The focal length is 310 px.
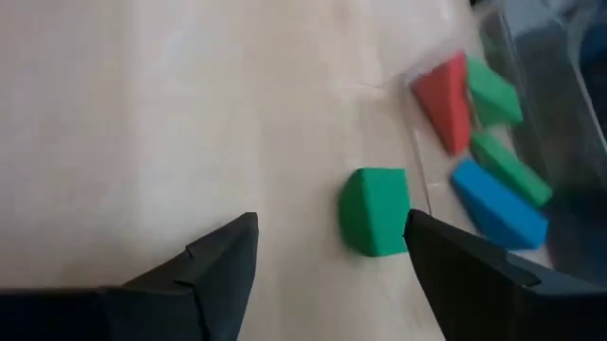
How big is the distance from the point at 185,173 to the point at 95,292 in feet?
0.27

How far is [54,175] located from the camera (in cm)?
9.1

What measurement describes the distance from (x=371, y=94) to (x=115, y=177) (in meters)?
0.14

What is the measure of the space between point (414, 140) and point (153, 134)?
0.15 meters

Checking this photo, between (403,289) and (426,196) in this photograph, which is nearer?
(403,289)

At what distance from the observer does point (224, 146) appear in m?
0.12

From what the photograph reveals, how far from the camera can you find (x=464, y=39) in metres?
0.29

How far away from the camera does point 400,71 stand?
0.21 meters

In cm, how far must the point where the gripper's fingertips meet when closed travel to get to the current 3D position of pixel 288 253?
3.0

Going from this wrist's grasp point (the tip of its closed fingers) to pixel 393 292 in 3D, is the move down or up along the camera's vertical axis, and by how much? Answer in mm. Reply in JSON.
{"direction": "down", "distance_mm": 42}

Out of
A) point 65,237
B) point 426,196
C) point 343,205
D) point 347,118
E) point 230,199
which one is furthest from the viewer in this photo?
point 426,196

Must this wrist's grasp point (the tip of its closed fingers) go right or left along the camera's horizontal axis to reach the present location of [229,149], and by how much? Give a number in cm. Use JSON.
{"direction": "left", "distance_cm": 4.1}

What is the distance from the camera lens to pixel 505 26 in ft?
0.94

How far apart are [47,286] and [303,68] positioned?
0.13m

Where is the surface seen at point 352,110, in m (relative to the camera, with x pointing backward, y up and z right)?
(-0.172, 0.035, 0.026)

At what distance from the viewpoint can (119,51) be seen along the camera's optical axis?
110 millimetres

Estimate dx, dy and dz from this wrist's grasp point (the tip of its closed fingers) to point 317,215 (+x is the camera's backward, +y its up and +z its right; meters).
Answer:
(-0.032, -0.001, -0.005)

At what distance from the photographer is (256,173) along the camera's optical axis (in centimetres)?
12.9

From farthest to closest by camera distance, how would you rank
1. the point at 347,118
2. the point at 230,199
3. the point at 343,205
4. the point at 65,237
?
the point at 347,118
the point at 343,205
the point at 230,199
the point at 65,237

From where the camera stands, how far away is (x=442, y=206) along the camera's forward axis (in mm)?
197

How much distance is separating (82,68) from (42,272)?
64 millimetres

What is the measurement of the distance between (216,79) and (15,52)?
0.06 metres

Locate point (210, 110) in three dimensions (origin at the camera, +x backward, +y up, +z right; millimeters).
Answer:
(-124, 25, -38)

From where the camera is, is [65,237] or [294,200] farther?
[294,200]

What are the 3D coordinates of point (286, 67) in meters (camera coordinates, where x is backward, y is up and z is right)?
(-0.153, 0.052, -0.009)

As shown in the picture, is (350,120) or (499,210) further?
(499,210)

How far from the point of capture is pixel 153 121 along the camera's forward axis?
11.0 centimetres
